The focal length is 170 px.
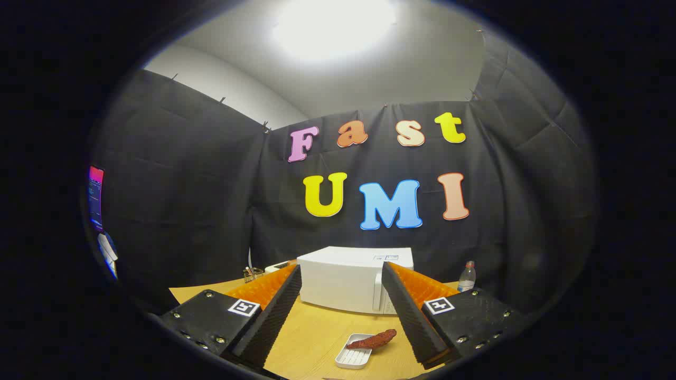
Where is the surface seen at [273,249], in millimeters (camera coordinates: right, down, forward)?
(-479, 418, 1070)

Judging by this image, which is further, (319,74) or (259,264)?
(319,74)

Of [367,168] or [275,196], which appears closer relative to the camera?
[367,168]

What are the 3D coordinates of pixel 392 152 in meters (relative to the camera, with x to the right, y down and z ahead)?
(0.291, -0.307, 0.981)

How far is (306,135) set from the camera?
1.243 metres

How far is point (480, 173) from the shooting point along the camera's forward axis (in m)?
0.764

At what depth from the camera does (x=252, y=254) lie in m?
1.105

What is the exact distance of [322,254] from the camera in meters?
0.630

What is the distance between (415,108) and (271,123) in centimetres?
183.5

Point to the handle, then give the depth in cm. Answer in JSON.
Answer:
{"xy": [377, 296], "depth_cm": 42.4}

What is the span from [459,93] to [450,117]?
1.750 metres

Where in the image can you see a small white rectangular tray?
(354, 356)

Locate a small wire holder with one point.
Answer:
(253, 274)

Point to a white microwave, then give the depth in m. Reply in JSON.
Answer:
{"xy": [345, 282], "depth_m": 0.476}

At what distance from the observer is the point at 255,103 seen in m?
1.717

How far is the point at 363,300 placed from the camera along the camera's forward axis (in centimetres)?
45.0

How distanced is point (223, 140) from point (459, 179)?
1.599 meters

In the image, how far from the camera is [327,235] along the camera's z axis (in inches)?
38.62

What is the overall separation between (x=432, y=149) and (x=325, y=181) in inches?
27.74

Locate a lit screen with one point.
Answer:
(95,197)

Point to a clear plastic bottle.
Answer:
(466,277)

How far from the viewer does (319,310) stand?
1.594 feet

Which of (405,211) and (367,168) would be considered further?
(367,168)
